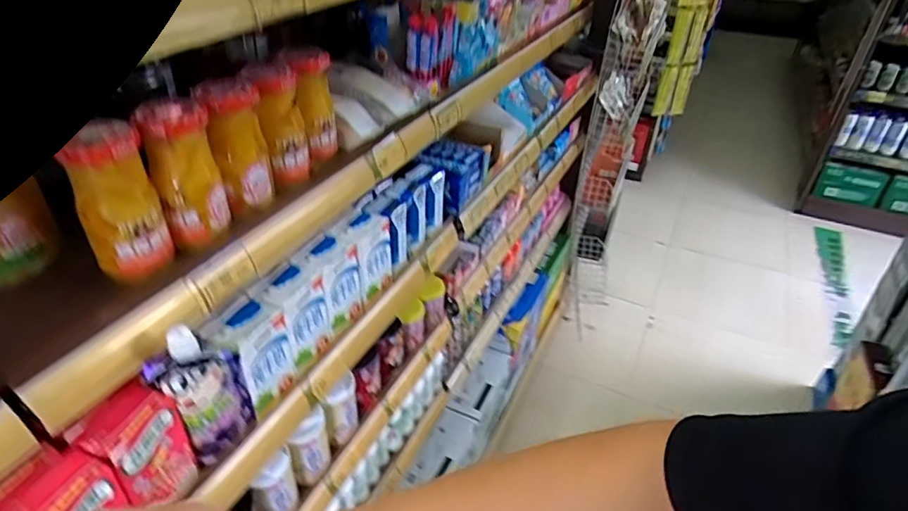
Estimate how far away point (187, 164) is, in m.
0.462
